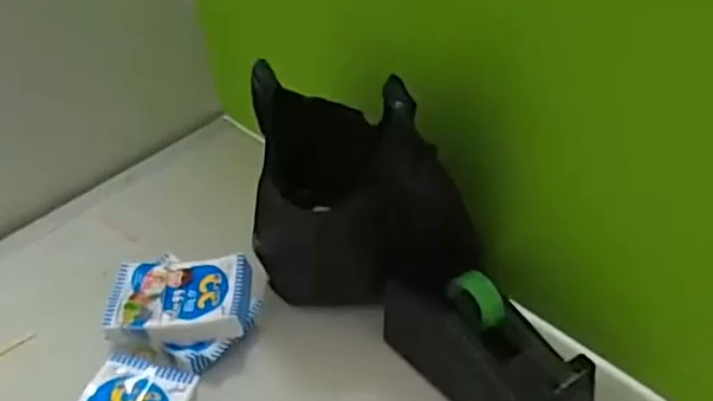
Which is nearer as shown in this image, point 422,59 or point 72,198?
point 72,198

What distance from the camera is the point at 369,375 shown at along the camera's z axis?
0.549 m

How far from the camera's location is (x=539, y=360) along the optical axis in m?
0.471

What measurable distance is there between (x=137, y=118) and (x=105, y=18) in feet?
0.350

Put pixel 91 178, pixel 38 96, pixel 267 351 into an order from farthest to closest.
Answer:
pixel 91 178 → pixel 38 96 → pixel 267 351

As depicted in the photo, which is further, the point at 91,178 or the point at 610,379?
the point at 91,178

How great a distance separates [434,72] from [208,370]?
445 mm

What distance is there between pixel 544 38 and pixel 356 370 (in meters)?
0.458

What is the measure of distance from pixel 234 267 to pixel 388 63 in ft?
1.217

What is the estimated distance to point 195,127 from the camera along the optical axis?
2.567ft

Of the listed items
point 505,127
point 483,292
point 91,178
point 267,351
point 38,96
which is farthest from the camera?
point 505,127

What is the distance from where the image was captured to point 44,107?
64.8cm

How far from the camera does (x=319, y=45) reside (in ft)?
2.756

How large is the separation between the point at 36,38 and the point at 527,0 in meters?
0.515

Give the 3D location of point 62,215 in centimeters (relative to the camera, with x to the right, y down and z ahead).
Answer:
(-29.4, 1.5, 70.4)

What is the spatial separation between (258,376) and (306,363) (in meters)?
0.039

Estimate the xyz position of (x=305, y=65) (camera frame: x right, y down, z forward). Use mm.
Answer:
(-60, -157, 845)

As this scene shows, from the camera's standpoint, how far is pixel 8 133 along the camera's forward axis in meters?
0.626

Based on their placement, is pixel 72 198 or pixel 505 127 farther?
pixel 505 127

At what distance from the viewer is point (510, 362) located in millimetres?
480

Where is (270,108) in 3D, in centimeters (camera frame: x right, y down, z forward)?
(-6.0, -6.3, 49.5)

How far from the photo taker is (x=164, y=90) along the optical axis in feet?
2.457

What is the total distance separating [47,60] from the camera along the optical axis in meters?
0.639
